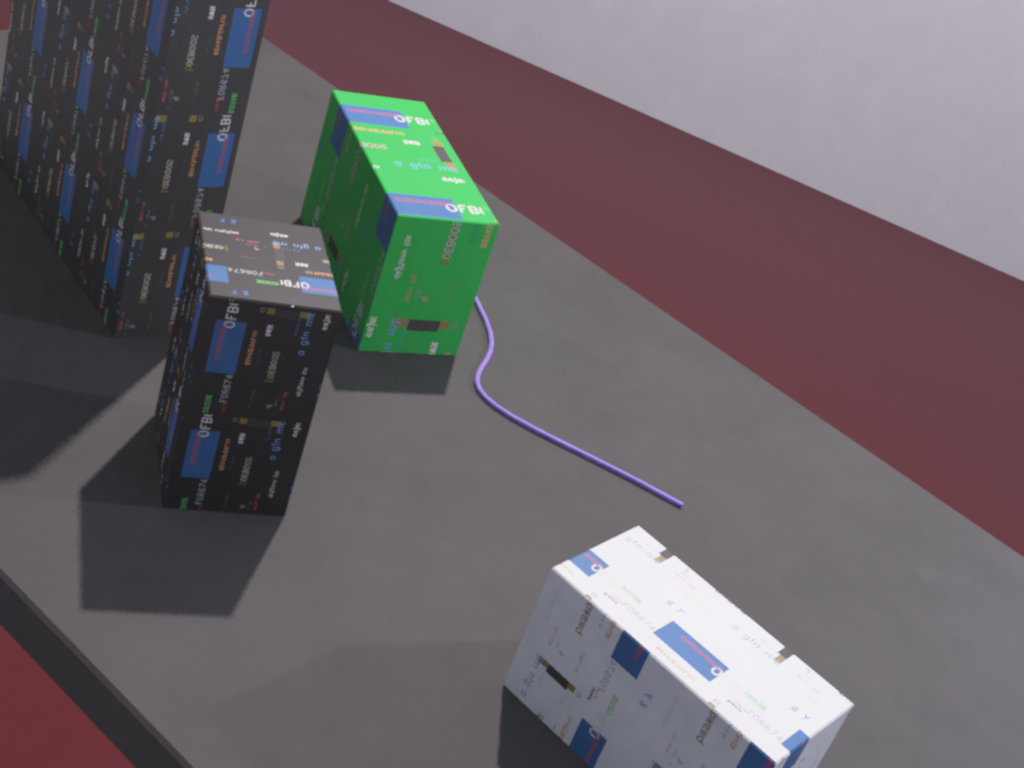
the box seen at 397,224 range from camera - 86.7 cm
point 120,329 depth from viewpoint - 84.8 cm
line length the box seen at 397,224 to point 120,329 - 16.9 cm
